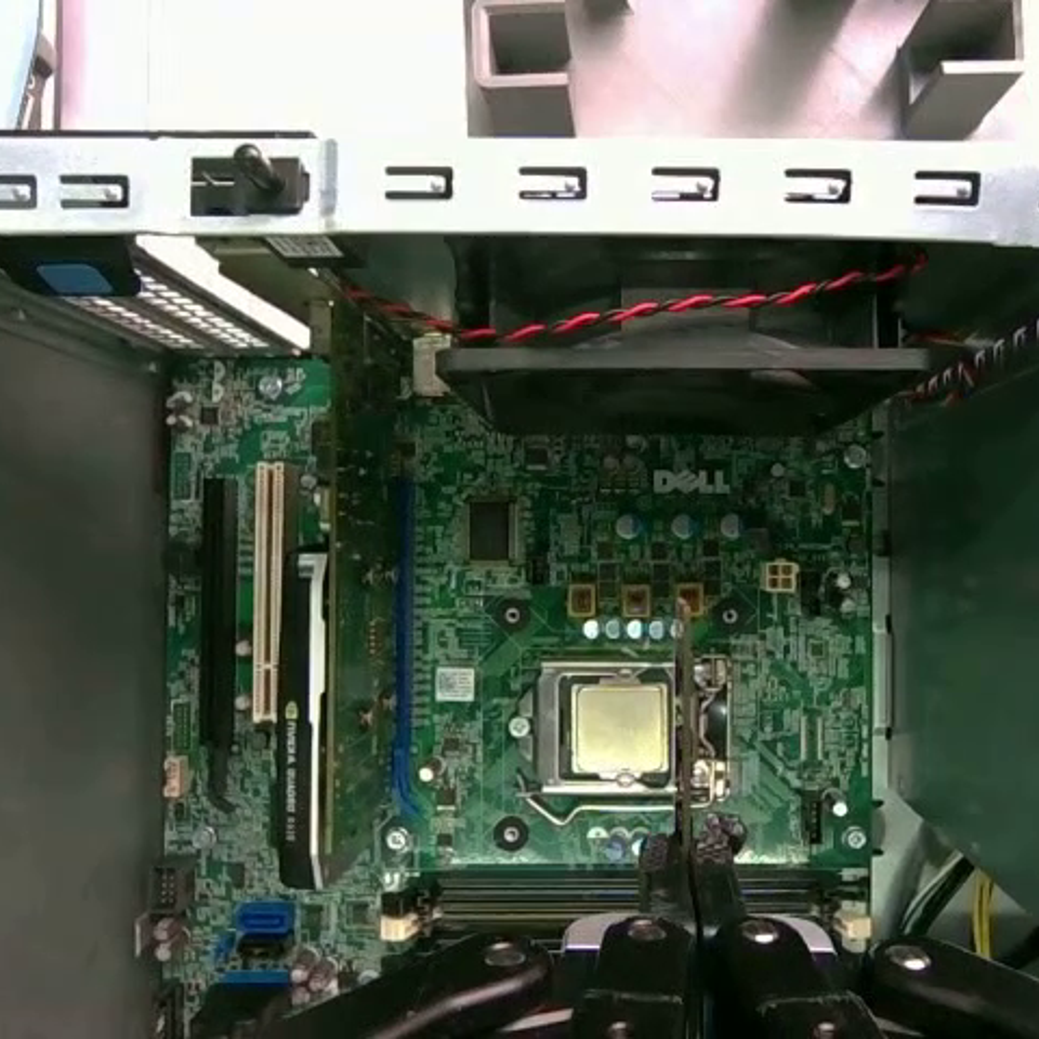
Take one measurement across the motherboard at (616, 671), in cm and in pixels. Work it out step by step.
Real size ≈ 24.3 cm
Opposite edges: (167, 671), (871, 671)
Apparent size = 871 - 167 = 704 px
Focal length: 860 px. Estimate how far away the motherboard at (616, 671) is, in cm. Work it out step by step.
Distance from the camera = focal length · real size / apparent size = 860 · 24.3 / 704 = 29.7 cm
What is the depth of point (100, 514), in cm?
26.2
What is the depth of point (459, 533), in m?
0.297
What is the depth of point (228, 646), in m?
0.287
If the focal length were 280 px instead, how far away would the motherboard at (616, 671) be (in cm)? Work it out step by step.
Distance from the camera = focal length · real size / apparent size = 280 · 24.3 / 704 = 9.7 cm
